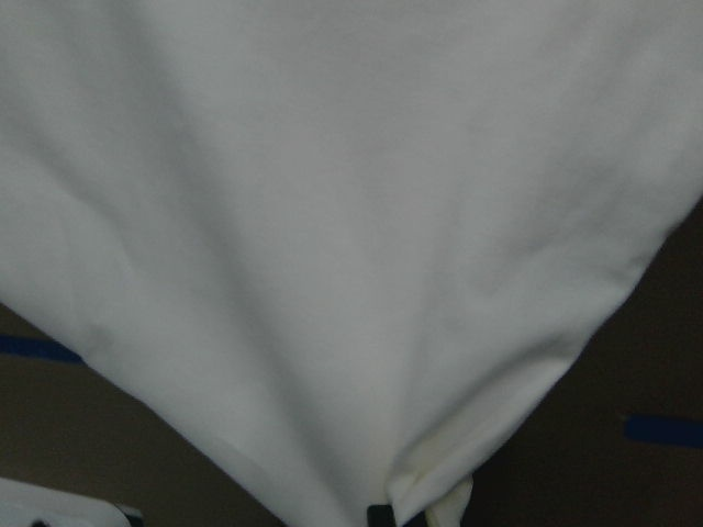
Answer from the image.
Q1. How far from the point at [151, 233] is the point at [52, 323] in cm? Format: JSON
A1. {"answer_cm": 5.4}

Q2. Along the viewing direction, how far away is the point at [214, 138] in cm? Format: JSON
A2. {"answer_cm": 17.4}

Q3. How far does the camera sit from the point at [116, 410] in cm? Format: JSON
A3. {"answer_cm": 23.2}

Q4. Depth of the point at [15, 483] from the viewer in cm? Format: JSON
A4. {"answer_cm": 25.8}

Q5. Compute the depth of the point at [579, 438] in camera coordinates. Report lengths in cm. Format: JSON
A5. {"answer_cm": 17.9}

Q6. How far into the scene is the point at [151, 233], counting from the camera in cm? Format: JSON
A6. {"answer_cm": 19.0}

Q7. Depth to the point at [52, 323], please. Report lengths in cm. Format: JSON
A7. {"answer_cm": 19.7}

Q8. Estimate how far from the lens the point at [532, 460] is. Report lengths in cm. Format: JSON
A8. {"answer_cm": 18.6}

